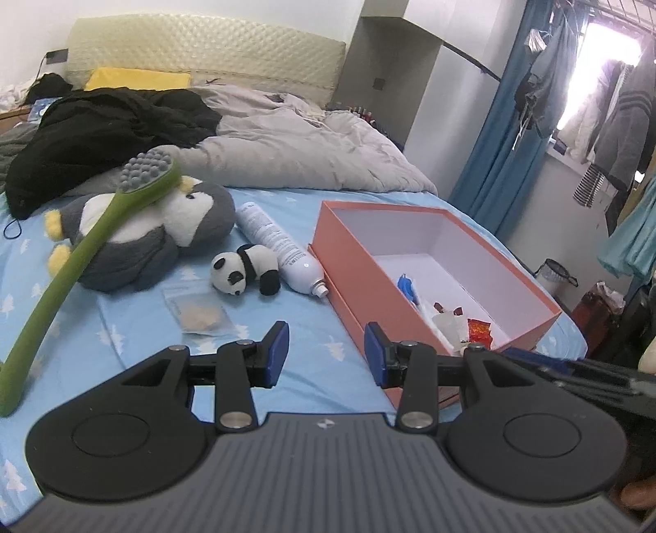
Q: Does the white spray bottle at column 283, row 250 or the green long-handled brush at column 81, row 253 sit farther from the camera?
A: white spray bottle
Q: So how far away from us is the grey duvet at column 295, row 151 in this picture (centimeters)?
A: 73.7
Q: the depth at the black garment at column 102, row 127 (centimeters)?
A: 45.6
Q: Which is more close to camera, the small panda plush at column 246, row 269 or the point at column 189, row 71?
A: small panda plush at column 246, row 269
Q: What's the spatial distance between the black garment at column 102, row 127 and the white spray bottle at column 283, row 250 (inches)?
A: 18.3
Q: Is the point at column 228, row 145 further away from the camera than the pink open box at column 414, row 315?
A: Yep
